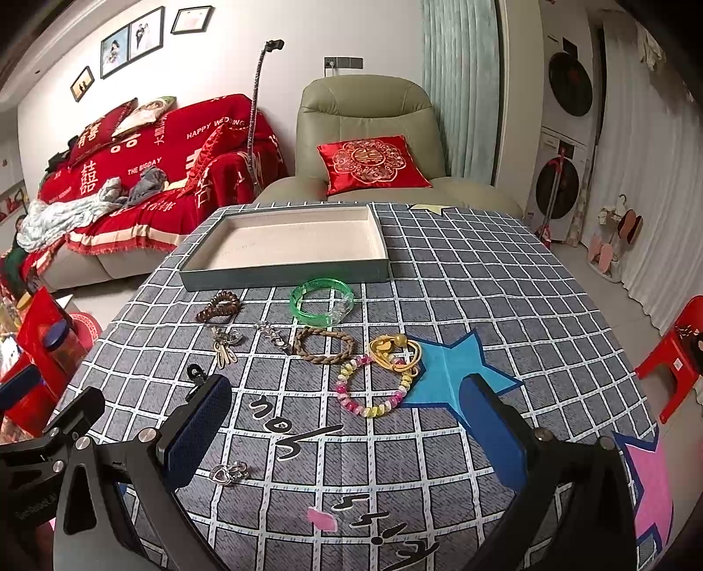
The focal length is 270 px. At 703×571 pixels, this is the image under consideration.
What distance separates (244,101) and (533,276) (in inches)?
68.63

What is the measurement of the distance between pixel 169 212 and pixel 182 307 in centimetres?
94.8

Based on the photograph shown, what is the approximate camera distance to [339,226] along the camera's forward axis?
1.598ft

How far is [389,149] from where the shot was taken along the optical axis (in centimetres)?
104.7

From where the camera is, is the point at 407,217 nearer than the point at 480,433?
No

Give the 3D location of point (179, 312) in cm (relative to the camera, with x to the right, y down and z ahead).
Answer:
(-22.0, 1.7, 31.5)

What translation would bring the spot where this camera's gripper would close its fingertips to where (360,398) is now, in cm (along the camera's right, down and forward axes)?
(1.3, 4.9, 9.5)

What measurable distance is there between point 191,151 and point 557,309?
1843 mm

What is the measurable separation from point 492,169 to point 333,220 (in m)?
1.080

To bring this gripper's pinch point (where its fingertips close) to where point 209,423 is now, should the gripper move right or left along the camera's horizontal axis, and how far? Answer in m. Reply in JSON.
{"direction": "left", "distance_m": 0.049}

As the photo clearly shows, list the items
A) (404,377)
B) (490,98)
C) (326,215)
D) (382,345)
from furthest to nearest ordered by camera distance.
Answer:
(490,98) → (326,215) → (382,345) → (404,377)

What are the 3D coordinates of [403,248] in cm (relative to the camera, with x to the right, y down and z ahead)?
(9.6, -8.4, 42.6)

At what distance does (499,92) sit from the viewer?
2.682 feet

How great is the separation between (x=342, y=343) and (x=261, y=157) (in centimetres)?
132.0

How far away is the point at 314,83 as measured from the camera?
1108mm

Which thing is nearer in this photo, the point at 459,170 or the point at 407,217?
the point at 407,217

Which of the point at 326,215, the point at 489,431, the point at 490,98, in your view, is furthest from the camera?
the point at 490,98

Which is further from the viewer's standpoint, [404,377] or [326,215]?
[326,215]

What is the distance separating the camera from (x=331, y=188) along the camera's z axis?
1023mm

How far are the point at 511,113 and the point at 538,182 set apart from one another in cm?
69.3

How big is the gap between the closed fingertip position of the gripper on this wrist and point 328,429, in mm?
100

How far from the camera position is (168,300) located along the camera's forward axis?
1.116 feet

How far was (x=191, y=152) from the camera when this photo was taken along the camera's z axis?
4.229ft

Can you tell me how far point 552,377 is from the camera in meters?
0.220

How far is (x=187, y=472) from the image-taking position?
0.061 meters

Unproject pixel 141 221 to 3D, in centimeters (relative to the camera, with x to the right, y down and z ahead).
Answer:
(-94.6, -36.6, 96.1)

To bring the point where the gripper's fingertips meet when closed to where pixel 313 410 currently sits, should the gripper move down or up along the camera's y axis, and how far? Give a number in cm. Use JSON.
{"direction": "down", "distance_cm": 5.7}
